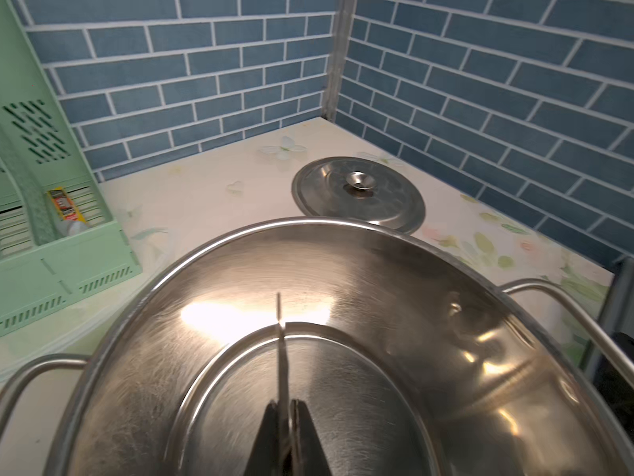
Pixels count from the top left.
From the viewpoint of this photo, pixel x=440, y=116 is 0.641 meters away.
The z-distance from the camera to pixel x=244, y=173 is 0.552 meters.
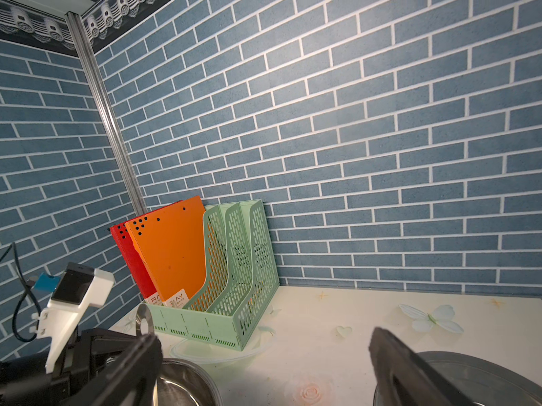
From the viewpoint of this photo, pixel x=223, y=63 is 0.630 meters away.
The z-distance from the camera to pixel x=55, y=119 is 0.687 meters.
